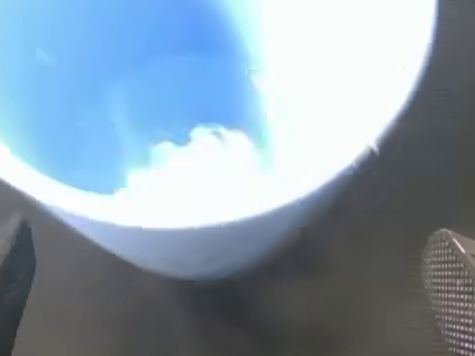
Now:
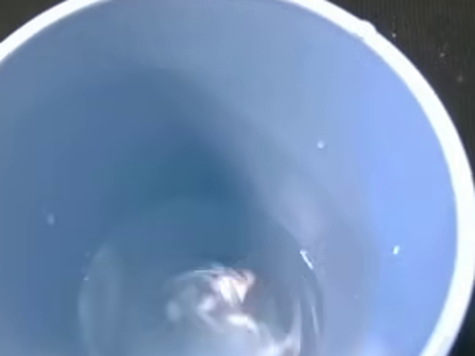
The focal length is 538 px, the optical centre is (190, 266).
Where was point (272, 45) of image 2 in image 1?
out of view
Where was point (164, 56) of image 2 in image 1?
out of view
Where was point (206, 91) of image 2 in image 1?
out of view
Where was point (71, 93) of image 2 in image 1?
out of view
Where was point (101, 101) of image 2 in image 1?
out of view
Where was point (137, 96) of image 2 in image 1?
out of view
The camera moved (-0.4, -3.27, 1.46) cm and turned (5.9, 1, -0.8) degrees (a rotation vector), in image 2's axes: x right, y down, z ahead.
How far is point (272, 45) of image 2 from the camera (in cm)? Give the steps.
Same point in image 1: out of view, so can't triangulate
Estimated depth ≈ 9.9 cm
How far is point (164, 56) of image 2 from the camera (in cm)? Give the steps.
Same point in image 1: out of view, so can't triangulate
Estimated depth ≈ 10.5 cm
